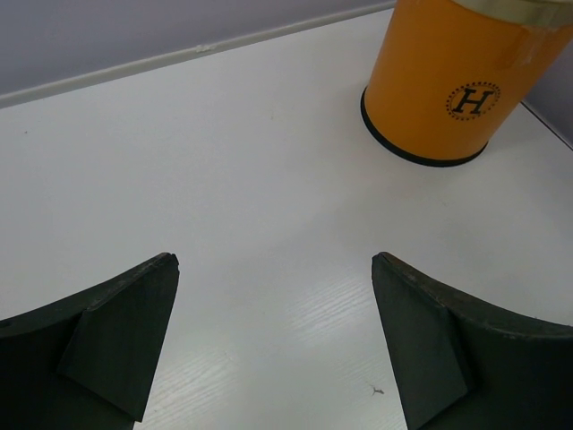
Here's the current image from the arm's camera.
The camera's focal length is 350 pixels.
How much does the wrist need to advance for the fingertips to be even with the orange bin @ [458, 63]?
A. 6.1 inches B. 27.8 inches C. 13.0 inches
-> C
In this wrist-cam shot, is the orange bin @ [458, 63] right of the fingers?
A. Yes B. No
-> A
